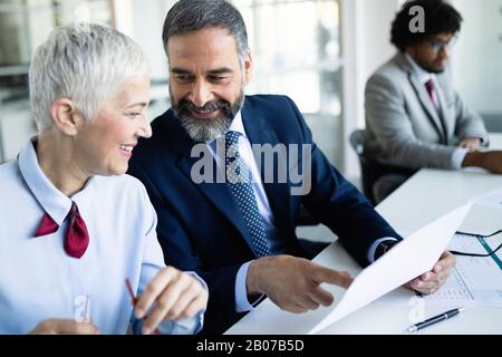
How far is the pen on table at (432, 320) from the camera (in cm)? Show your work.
Edge pixels: (407, 330), (463, 309)
Physical size ≈ 10.5 cm
Size in the image = √((463 - 407)² + (330 - 309)²) = 60 px
Focal length ≈ 540 px
Distance = focal length · physical size / size in the image = 540 · 10.5 / 60 = 94.5 cm
